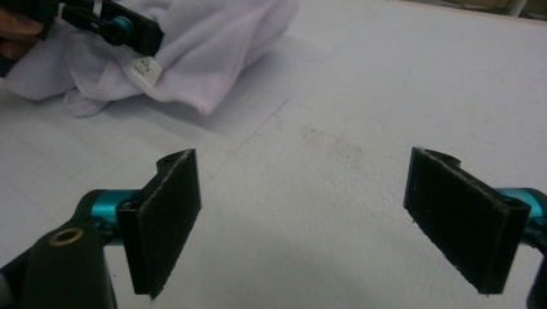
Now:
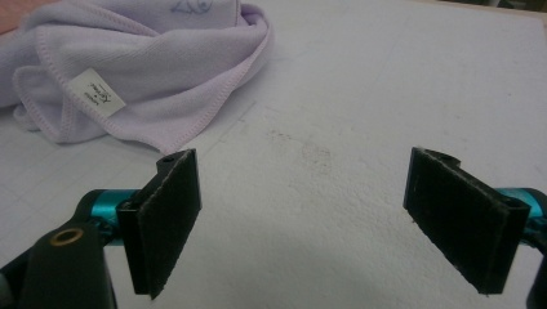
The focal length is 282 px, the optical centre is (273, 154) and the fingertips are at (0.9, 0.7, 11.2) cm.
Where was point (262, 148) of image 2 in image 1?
[296, 142]
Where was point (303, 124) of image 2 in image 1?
[335, 121]
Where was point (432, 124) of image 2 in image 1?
[460, 127]
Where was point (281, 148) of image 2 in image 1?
[315, 143]
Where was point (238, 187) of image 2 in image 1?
[274, 177]
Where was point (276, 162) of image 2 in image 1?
[310, 156]
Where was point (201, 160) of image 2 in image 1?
[238, 151]
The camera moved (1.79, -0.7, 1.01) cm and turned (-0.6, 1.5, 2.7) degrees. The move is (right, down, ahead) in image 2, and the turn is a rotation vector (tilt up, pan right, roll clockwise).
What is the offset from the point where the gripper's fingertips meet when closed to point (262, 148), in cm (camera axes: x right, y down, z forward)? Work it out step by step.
Same point in image 1: (296, 142)
Lens distortion: small
Corrected for the turn = (296, 142) rotated by (0.6, -1.5, -2.7) degrees = (288, 138)
Parallax in x = 288 − 262 = 26 px
Pixels from centre = 288 − 273 = 15 px
Depth = (focal length × move right − pixels from centre × move ahead) / parallax = (282 × 1.79 − 15 × 1.01) / 26 = (504.78 − 15.15) / 26 = 489.63 / 26 = 18.8 cm
Right of the camera = (x − centre x) × depth / focal length = (262 − 273) × 18.8 / 282 = -0.7 cm
Down from the camera = (y − centre y) × depth / focal length = (148 − 154) × 18.8 / 282 = -0.4 cm
Offset = (right, down, depth) − fingertips = (-0.7, -0.4, 18.8) − (0.9, 0.7, 11.2) = (-1.6, -1.1, 7.6) cm
Between the fingers? no
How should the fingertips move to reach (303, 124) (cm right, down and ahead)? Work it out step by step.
Same point in image 1: (335, 121)
Lens distortion: small
Corrected for the turn = (335, 121) rotated by (0.6, -1.5, -2.7) degrees = (326, 115)
Parallax in x = 326 − 303 = 23 px
Pixels from centre = 326 − 273 = 53 px
Depth = (focal length × move right − pixels from centre × move ahead) / parallax = (282 × 1.79 − 53 × 1.01) / 23 = (504.78 − 53.53) / 23 = 451.25 / 23 = 19.6 cm
Right of the camera = (x − centre x) × depth / focal length = (303 − 273) × 19.6 / 282 = 2.1 cm
Down from the camera = (y − centre y) × depth / focal length = (124 − 154) × 19.6 / 282 = -2.1 cm
Offset = (right, down, depth) − fingertips = (2.1, -2.1, 19.6) − (0.9, 0.7, 11.2) = (1.2, -2.8, 8.4) cm
Between the fingers? no
